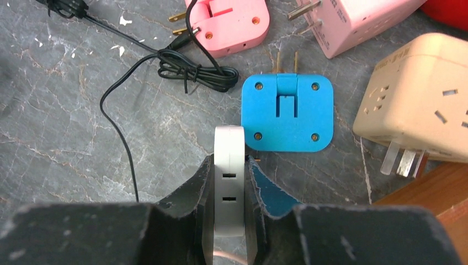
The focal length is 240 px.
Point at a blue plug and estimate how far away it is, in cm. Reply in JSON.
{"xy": [286, 112], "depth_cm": 16.8}
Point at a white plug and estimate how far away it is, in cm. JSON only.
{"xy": [411, 118], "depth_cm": 12.4}
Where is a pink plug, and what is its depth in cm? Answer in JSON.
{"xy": [231, 21], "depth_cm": 17.3}
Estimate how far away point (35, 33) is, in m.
0.202
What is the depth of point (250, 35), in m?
0.172
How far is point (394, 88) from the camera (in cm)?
13.4
